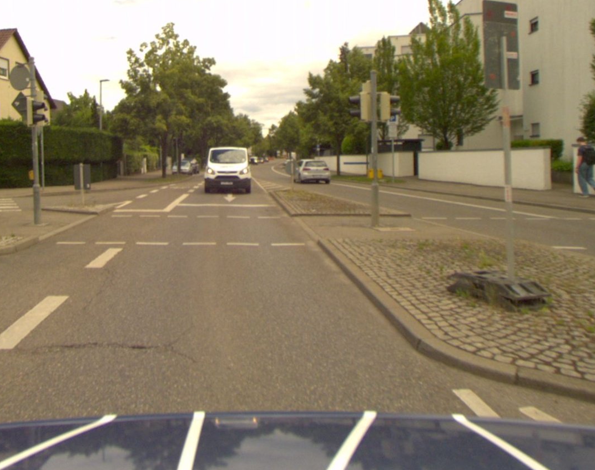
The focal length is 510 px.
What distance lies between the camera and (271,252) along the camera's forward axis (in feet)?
29.4

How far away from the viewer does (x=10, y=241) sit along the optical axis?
920 centimetres

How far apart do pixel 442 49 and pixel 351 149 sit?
24.0 meters

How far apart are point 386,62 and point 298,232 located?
3238 cm

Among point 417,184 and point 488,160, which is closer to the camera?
point 488,160

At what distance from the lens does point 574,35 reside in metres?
25.5

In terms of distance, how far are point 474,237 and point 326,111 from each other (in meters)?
27.0

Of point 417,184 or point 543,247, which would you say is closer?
point 543,247

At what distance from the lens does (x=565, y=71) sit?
26532 millimetres

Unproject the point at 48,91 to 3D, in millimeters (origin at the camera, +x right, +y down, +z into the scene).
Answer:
(-17614, -9986, 32074)

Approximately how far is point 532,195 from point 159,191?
15.0 meters

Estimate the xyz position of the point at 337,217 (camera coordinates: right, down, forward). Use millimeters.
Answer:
(865, -475, 13091)

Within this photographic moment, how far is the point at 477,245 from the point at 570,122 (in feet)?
65.9

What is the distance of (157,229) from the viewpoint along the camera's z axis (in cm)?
1130

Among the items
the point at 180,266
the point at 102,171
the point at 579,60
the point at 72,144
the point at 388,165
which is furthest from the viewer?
the point at 388,165

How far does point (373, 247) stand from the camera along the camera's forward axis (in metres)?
8.96

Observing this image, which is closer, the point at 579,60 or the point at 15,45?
the point at 579,60

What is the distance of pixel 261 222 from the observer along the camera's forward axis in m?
12.9

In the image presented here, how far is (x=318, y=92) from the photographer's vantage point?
35559 millimetres

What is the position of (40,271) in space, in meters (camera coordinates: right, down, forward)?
(-3.86, 0.56, 7.09)

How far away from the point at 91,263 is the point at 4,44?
86.2 feet

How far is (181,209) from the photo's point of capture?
15.4 metres

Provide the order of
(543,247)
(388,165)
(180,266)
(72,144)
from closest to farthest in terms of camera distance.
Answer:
(180,266), (543,247), (72,144), (388,165)
